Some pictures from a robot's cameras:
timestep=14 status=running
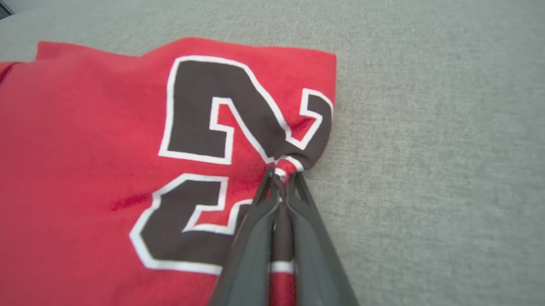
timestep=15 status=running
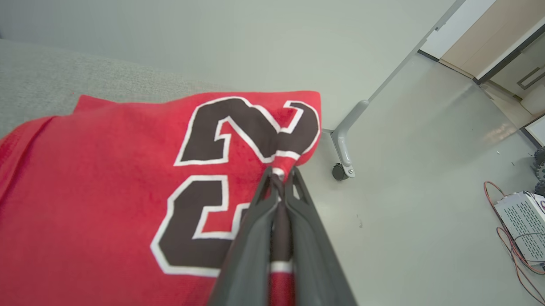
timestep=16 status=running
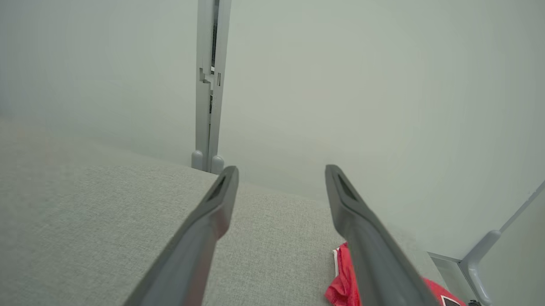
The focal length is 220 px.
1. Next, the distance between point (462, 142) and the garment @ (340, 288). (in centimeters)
The segment joining point (462, 142) and the garment @ (340, 288) has a length of 57.7 centimetres.
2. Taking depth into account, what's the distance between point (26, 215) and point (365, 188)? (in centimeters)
Straight-line distance, point (26, 215) to point (365, 188): 73.6 centimetres.
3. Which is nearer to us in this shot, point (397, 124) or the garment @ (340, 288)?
Comparing point (397, 124) and the garment @ (340, 288), the smaller distance from the camera belongs to the garment @ (340, 288).
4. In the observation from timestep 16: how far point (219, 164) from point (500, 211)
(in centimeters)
A string stretched from point (219, 164) to point (500, 211) would measure 89.1 centimetres.
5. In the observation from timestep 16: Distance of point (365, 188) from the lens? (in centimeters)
The camera sees point (365, 188) at a depth of 68.5 centimetres.
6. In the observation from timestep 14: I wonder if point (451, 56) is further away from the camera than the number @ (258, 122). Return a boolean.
True
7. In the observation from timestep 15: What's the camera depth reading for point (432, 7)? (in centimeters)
Along the camera's viewing axis, point (432, 7) is 51.3 centimetres out.
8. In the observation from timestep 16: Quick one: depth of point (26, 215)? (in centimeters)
Relative to the camera, point (26, 215) sits at a depth of 25.7 centimetres.
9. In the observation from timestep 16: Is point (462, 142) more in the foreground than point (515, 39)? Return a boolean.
False
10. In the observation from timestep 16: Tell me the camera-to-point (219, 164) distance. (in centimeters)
Point (219, 164) is at a depth of 73.7 centimetres.
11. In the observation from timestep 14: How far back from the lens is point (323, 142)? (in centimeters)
In camera coordinates, point (323, 142) has a depth of 9.4 centimetres.
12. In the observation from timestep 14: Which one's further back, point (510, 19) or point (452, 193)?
Out of point (510, 19) and point (452, 193), the one further from the camera is point (510, 19).
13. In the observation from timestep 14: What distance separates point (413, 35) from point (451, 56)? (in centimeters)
As the crow flies, point (413, 35) to point (451, 56) is 2.9 centimetres.
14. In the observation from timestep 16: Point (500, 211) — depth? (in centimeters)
Point (500, 211) is at a depth of 64.0 centimetres.
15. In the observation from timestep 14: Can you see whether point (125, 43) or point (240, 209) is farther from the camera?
For point (125, 43) versus point (240, 209), the deeper object is point (125, 43).
